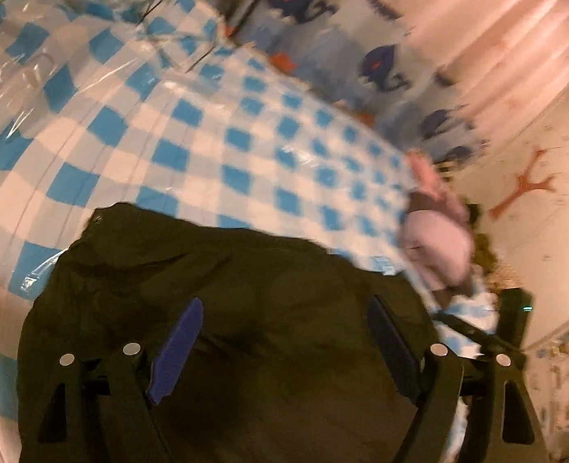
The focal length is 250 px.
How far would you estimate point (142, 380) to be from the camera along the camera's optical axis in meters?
0.06

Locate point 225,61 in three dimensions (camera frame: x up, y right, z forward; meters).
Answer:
(0.437, -0.151, 0.529)

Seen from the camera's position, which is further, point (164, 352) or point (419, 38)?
point (419, 38)

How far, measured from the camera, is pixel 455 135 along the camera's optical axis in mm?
1137

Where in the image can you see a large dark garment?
(219,292)

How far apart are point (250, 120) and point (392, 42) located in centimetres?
72.3

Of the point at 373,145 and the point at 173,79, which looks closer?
the point at 173,79

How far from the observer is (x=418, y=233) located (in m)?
0.61

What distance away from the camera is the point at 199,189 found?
1.130 feet

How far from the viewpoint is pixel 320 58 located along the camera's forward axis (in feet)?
2.58

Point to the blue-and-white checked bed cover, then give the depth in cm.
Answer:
[187,137], 38.0 cm

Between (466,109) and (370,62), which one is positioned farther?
(466,109)

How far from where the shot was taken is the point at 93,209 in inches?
8.41

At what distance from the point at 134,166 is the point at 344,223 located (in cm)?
40.6

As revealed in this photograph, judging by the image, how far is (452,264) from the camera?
0.59 metres

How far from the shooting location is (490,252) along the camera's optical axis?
1.08 metres

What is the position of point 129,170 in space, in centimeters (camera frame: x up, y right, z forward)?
(7.9, -20.1, 27.7)

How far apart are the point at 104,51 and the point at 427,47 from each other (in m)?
1.09

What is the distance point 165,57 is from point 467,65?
1.17 meters
